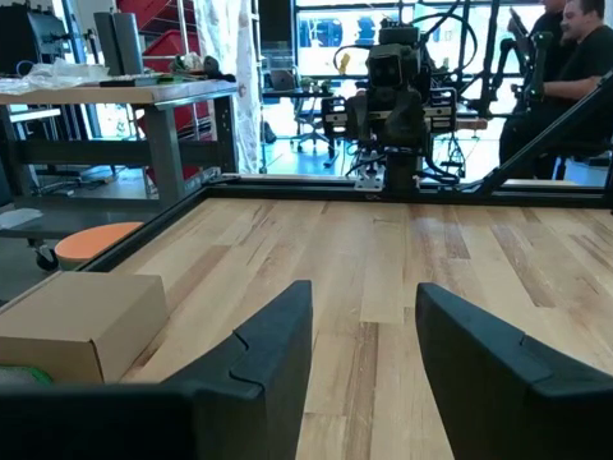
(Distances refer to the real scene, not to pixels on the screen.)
So how far is pixel (348, 219) from pixel (23, 86)? Tell me briefly. About 124.9 cm.
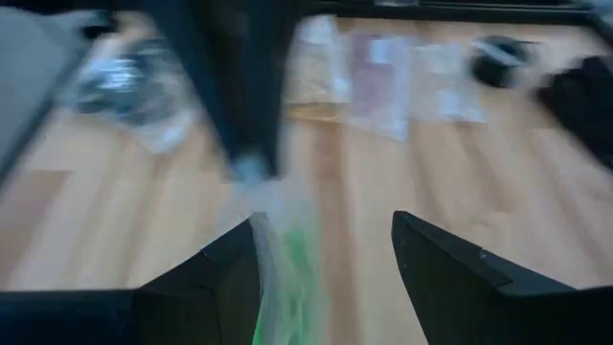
So how far is pixel (310, 124) from pixel (83, 125)? Tell me briefly. About 26.7 cm.
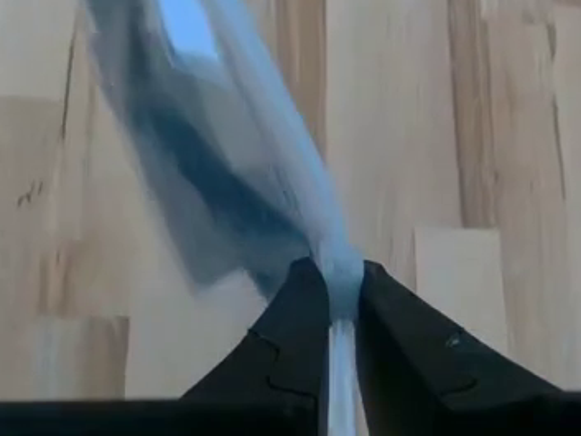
So how far is pixel (84, 17) from pixel (445, 336)? Tell me briefly. About 27.2 cm.
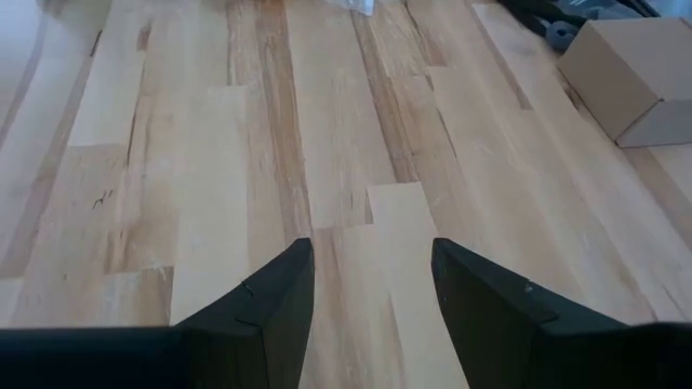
So how far is pixel (570, 24) from pixel (479, 57)? Tell me briefly. About 11.3 cm.
